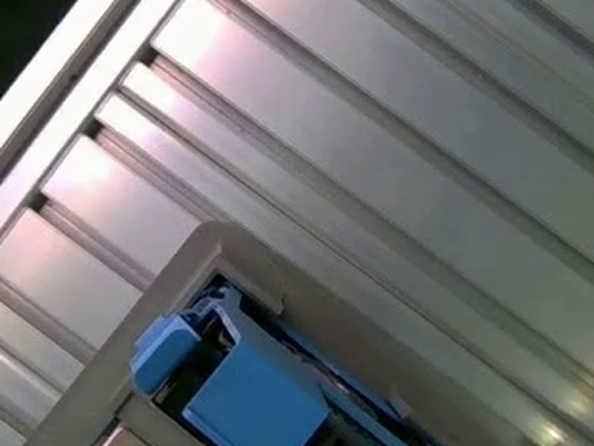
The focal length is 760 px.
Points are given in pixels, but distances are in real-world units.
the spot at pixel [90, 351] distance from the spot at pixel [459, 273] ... 6.4in
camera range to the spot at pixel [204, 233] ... 12.6in
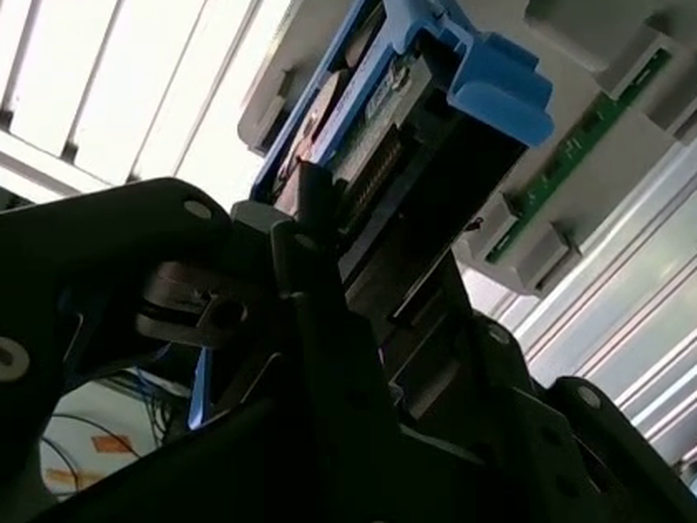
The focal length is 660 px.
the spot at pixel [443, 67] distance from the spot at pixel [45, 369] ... 3.8in
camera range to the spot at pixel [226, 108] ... 14.3in
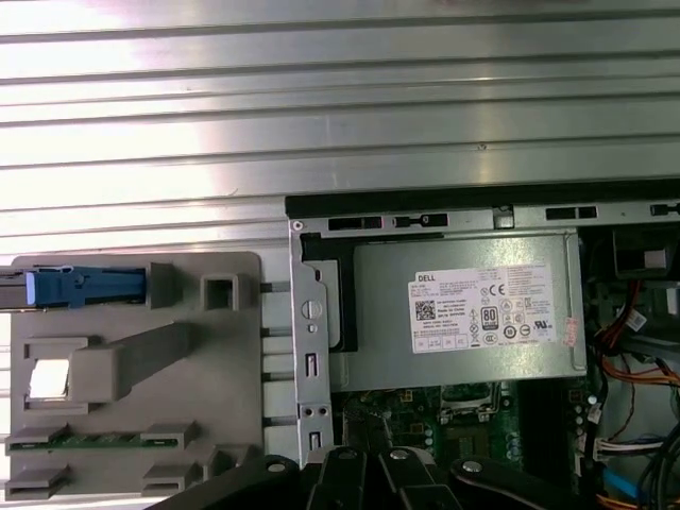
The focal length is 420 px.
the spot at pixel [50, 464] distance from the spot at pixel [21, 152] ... 10.9in
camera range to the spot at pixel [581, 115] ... 15.2in
